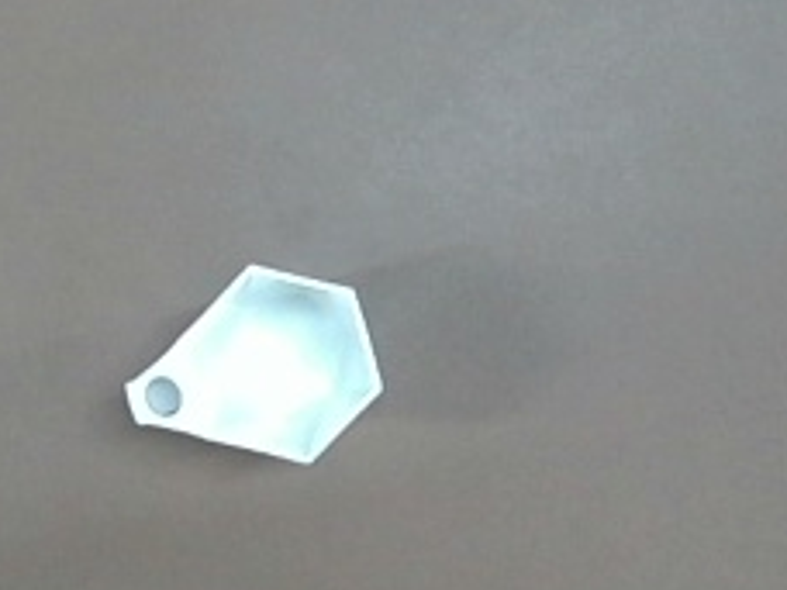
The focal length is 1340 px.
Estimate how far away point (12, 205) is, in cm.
65.6
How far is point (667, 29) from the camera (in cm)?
64.3
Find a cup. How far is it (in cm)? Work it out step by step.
Position in the image: (264, 367)
Edge pixels: (176, 339), (380, 390)
Span in the image = sqrt((380 - 176)^2 + (390 - 339)^2) = 210 px
Real span: about 9.9 cm
Depth = focal length * real span / span in the image = 1340 * 9.9 / 210 = 63.2 cm
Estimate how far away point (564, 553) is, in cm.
66.4
